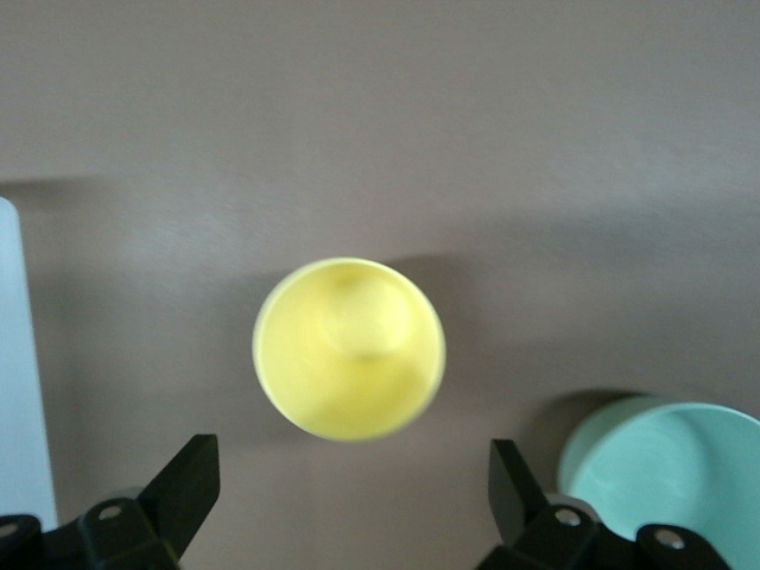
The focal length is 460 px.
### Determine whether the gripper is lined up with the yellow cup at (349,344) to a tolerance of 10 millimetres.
no

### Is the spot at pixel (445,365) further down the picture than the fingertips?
no

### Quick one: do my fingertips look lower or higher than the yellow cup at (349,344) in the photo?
lower

